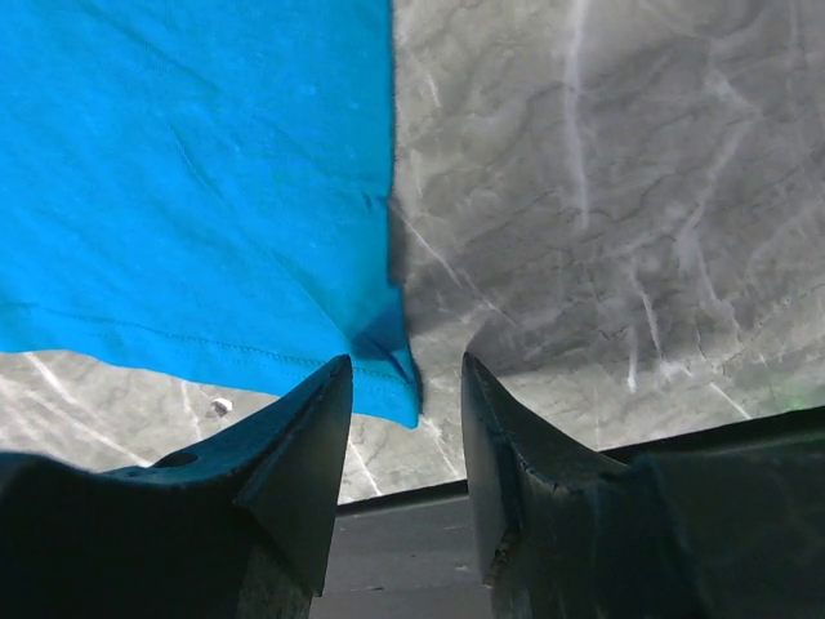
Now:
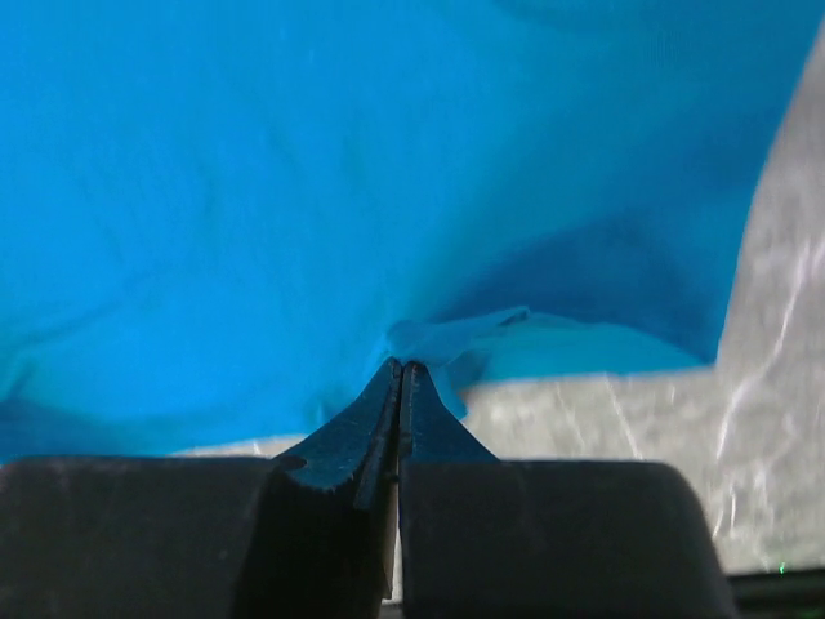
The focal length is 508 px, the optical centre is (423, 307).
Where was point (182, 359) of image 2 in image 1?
out of view
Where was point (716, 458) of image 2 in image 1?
[581, 220]
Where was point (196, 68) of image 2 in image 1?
out of view
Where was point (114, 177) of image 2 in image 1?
out of view
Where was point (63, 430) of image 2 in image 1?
out of view
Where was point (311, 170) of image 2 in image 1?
out of view
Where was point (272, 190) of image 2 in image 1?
out of view
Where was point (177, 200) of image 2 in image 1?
out of view
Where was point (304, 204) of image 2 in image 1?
out of view
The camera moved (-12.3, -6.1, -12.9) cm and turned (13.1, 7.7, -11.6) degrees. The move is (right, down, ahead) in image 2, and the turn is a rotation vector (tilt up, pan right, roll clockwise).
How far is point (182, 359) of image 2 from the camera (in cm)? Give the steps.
Match in image 1: out of view, so can't triangulate
Depth by eye ≈ 29.0 cm
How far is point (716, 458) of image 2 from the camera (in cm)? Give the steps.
Match in image 1: (581, 220)
Lens distortion: small
Without the rotation = (581, 220) rotated by (-13.1, -7.7, 11.6) degrees = (510, 363)
Disparity in x = 510 - 716 = -206 px
Pixels from centre = 510 - 423 = 87 px
Depth = (focal length · move right - pixels from centre · move ahead) / disparity = (508 · (-12.3) - 87 · (-12.9)) / (-206) = (-6248.4 - (-1122.3)) / (-206) = -5126.1 / (-206) = 24.9 cm
